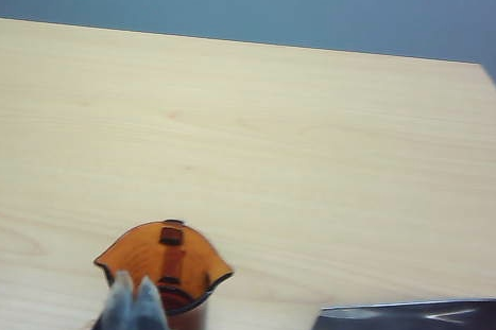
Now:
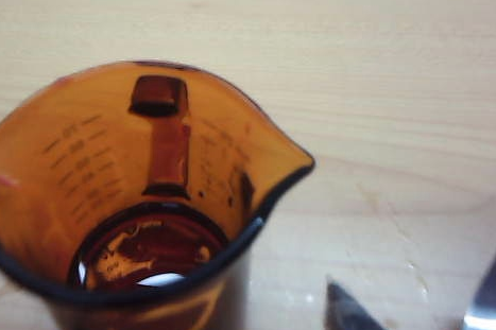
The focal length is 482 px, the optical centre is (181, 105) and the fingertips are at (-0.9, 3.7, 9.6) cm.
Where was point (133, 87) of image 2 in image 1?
[160, 231]
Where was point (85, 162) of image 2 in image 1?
[137, 264]
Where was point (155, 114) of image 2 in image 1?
[168, 244]
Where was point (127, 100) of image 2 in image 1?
[158, 237]
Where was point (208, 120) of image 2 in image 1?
[192, 249]
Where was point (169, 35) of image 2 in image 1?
[170, 187]
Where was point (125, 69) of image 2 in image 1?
[158, 224]
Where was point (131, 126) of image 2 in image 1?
[158, 249]
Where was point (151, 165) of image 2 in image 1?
[164, 268]
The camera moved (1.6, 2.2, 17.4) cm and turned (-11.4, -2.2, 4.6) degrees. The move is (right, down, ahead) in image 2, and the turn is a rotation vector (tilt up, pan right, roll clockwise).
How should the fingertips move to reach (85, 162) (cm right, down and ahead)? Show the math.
Same point in image 1: (137, 264)
Lens distortion: small
Without the rotation = (137, 264) rotated by (11.4, 2.2, -4.6) degrees = (166, 165)
Shift in x = 166 − 85 = 81 px
Pixels from centre = 166 − 181 = -15 px
Depth = (focal length × move right − pixels from centre × move ahead) / shift = (482 × 1.6 − (-15) × 17.4) / 81 = (771.2 − (-261)) / 81 = 1032.2 / 81 = 12.7 cm
Right of the camera = (x − centre x) × depth / focal length = (85 − 181) × 12.7 / 482 = -2.5 cm
Down from the camera = (y − centre y) × depth / focal length = (162 − 105) × 12.7 / 482 = 1.5 cm
Offset = (right, down, depth) − fingertips = (-2.5, 1.5, 12.7) − (-0.9, 3.7, 9.6) = (-1.6, -2.2, 3.1) cm
Is that point where the fingertips would close? no
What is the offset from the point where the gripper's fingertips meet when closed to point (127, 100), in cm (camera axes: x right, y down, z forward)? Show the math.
Same point in image 1: (158, 237)
Lens distortion: small
Without the rotation = (158, 237) rotated by (11.4, 2.2, -4.6) degrees = (184, 139)
Shift in x = 184 − 127 = 57 px
Pixels from centre = 184 − 181 = 3 px
Depth = (focal length × move right − pixels from centre × move ahead) / shift = (482 × 1.6 − 3 × 17.4) / 57 = (771.2 − 52.2) / 57 = 719 / 57 = 12.6 cm
Right of the camera = (x − centre x) × depth / focal length = (127 − 181) × 12.6 / 482 = -1.4 cm
Down from the camera = (y − centre y) × depth / focal length = (100 − 105) × 12.6 / 482 = -0.1 cm
Offset = (right, down, depth) − fingertips = (-1.4, -0.1, 12.6) − (-0.9, 3.7, 9.6) = (-0.5, -3.8, 3.0) cm
Is that point where the fingertips would close? no
